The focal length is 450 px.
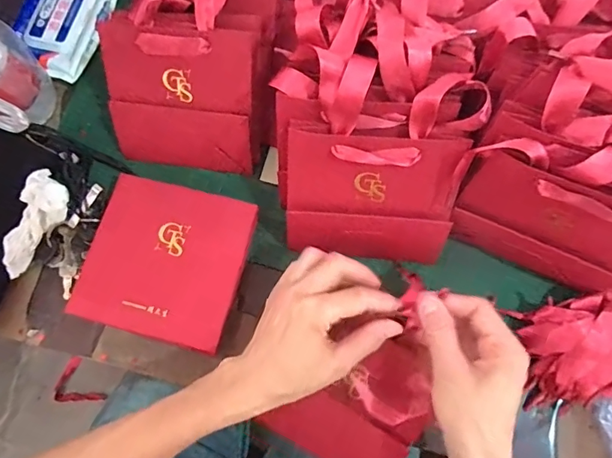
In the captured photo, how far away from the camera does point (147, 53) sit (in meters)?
0.387

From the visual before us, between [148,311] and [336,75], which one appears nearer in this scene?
[336,75]

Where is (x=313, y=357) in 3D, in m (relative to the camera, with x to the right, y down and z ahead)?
(0.005, 0.090, 0.323)

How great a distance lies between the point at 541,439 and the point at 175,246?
36.3 cm

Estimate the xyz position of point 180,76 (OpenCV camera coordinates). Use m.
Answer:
(-0.115, -0.141, 0.402)

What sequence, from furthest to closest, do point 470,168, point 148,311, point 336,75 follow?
1. point 148,311
2. point 470,168
3. point 336,75

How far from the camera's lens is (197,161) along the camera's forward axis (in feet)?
1.472

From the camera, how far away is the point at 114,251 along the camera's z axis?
0.406m

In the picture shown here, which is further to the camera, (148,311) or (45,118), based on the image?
(45,118)

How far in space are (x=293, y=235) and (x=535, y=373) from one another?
24.0 centimetres

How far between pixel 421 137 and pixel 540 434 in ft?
0.917

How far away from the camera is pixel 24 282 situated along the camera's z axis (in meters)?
0.438

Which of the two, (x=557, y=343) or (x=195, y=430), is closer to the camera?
(x=195, y=430)

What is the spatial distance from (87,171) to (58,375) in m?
0.620

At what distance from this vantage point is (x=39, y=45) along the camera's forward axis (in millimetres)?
469

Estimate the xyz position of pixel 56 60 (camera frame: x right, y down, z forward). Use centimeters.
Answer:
(-27.1, -18.3, 46.9)

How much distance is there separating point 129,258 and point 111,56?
183mm

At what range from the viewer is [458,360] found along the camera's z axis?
325mm

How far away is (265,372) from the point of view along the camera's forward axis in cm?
33.1

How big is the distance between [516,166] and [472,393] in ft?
0.532

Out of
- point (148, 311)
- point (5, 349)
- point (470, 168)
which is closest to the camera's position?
point (470, 168)

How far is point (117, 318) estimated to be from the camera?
391 mm

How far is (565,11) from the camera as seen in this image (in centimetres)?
35.4
